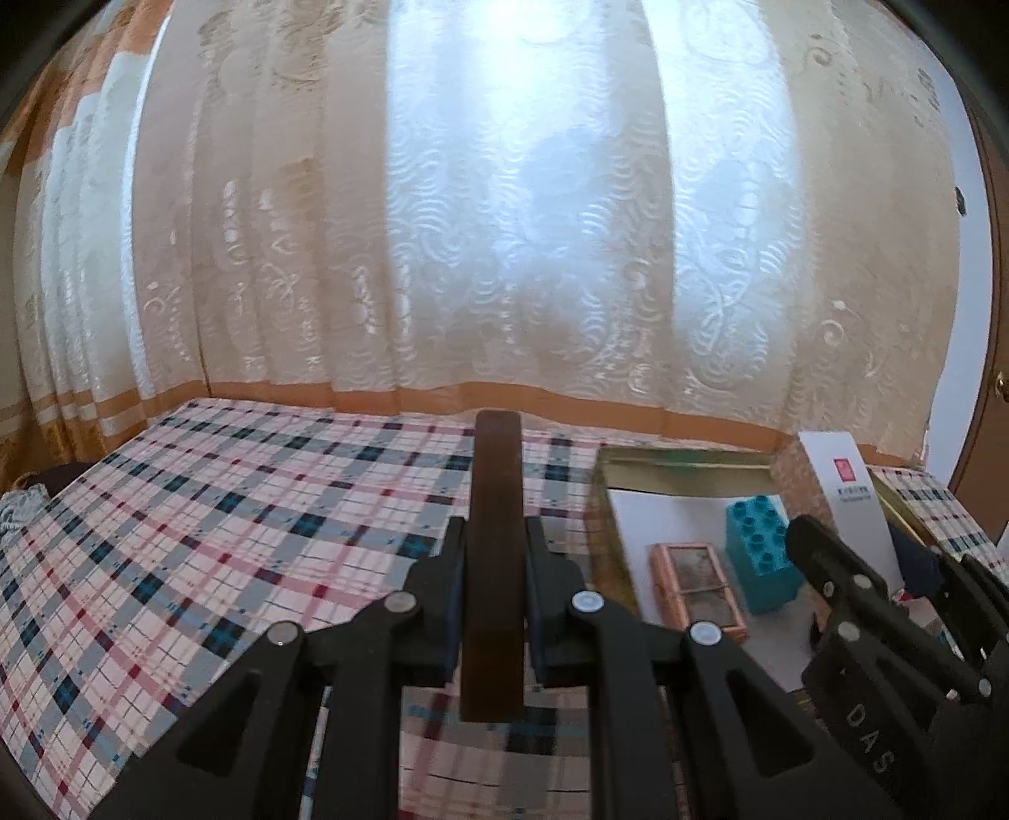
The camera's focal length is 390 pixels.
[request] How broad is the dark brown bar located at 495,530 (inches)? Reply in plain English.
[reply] Probably around 0.6 inches.
